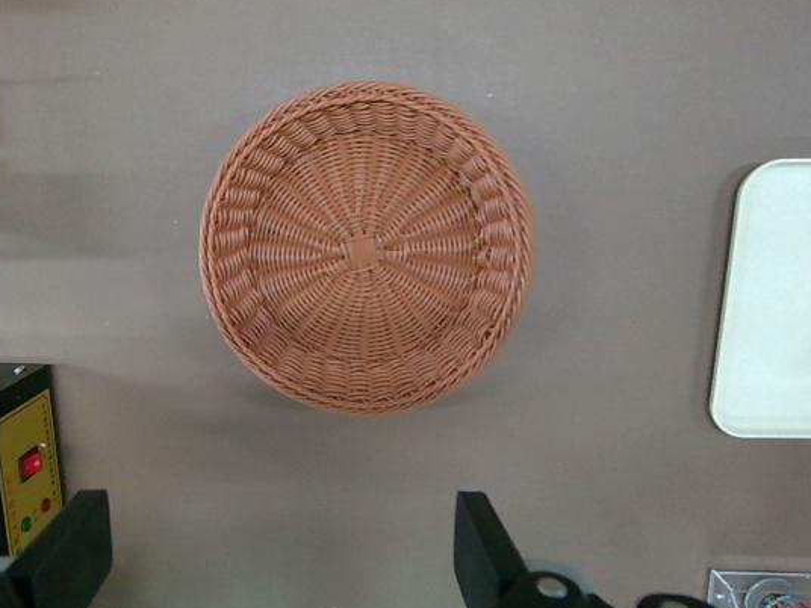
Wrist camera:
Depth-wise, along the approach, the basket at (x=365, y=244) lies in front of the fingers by 40 cm.
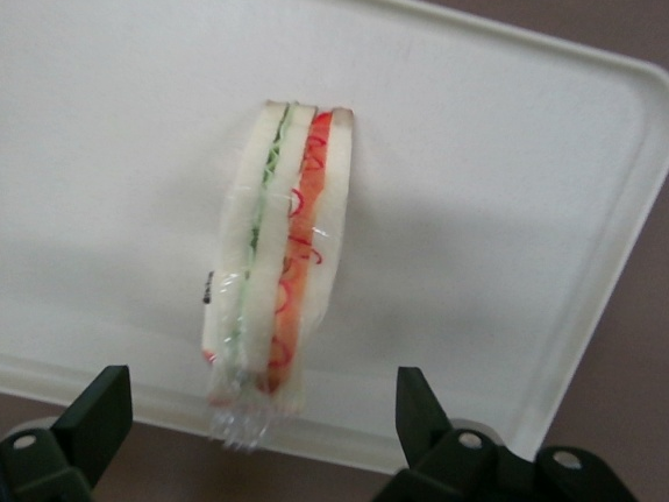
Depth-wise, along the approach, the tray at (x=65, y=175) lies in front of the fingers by 10 cm.
